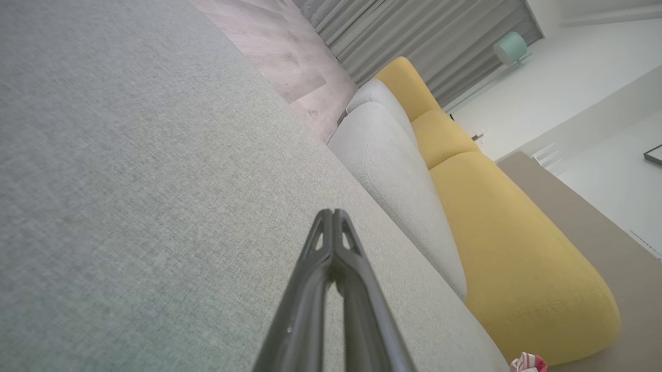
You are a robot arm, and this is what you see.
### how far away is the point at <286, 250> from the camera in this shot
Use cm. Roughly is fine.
19 centimeters

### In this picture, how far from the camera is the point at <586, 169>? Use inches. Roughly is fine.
60 inches

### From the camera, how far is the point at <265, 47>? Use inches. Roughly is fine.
58 inches

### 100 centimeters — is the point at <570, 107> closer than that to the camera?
No

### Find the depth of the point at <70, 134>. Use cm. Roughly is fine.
12 centimeters

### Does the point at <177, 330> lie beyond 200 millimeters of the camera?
No

